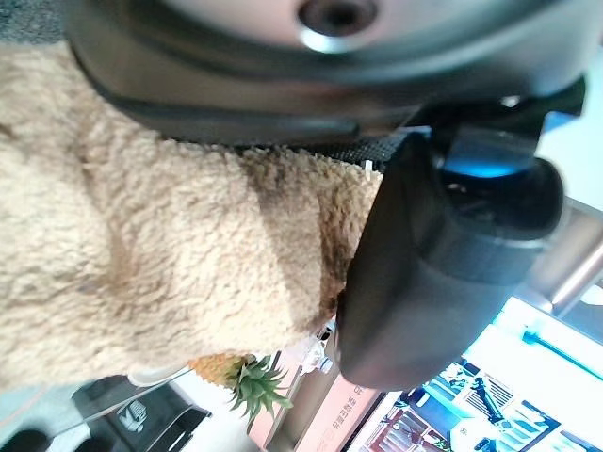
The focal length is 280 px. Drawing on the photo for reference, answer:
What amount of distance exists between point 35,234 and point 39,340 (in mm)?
25

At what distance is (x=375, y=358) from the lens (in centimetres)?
7.8

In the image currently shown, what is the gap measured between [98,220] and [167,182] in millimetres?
19

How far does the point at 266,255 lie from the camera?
0.260 feet

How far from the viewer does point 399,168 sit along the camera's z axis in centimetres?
6.2

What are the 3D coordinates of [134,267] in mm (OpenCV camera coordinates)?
(-48, 8, 75)

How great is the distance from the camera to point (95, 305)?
0.240ft

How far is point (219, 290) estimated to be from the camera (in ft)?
0.254

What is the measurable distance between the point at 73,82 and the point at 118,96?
0.74 inches

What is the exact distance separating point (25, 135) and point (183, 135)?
3.3cm

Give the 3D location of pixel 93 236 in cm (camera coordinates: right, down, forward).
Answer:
(-5.6, 0.0, 7.2)

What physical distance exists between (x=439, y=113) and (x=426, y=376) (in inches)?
2.69

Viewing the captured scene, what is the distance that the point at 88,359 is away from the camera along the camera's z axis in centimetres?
7.4

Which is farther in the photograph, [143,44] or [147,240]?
[147,240]

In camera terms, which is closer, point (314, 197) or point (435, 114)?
point (435, 114)

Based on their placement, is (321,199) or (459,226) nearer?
(459,226)

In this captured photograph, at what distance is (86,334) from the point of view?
73mm

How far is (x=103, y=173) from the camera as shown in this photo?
0.226 feet

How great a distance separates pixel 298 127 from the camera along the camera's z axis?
2.32 inches

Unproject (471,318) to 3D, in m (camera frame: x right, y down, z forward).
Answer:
(0.035, 0.018, 0.063)

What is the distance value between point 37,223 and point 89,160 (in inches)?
0.72
